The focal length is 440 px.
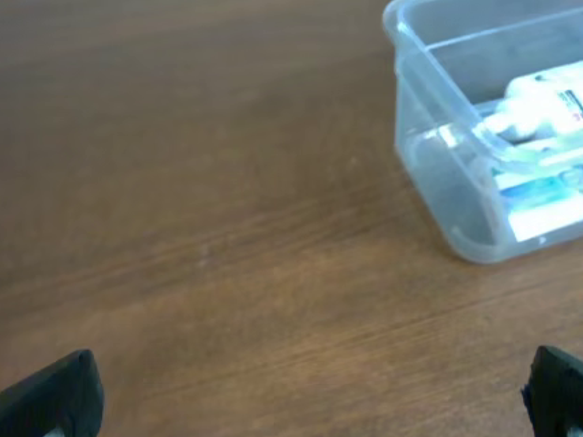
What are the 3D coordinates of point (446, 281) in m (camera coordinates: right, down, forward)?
(0.087, 0.035, 0.243)

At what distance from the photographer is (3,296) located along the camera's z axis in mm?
270

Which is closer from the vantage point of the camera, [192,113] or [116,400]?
[116,400]

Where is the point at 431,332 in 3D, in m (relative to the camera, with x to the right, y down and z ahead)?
(0.073, 0.060, 0.227)

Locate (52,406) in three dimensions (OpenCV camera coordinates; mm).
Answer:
(-43, 34, 81)

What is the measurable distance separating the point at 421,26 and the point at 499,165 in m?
0.118

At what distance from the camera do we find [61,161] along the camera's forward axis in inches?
13.16

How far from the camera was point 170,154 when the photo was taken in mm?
327

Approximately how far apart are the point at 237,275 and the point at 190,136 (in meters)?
0.128

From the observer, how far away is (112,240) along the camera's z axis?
0.286m

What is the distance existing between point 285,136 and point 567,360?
10.44 inches

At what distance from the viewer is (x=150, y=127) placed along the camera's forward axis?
34.6cm

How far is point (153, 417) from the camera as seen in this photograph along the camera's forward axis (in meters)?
0.220

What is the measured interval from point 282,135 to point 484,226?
6.30 inches

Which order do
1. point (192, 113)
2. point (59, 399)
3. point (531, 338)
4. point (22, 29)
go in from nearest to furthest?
point (59, 399) → point (531, 338) → point (192, 113) → point (22, 29)

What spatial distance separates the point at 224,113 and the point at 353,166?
0.114 metres

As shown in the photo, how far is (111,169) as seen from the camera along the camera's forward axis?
324mm

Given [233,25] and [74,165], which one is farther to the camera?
[233,25]

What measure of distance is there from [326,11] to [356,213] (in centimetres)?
24.1

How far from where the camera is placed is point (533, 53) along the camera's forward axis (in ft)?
0.966

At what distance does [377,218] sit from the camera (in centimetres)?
27.3

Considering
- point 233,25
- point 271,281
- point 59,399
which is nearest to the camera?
point 59,399
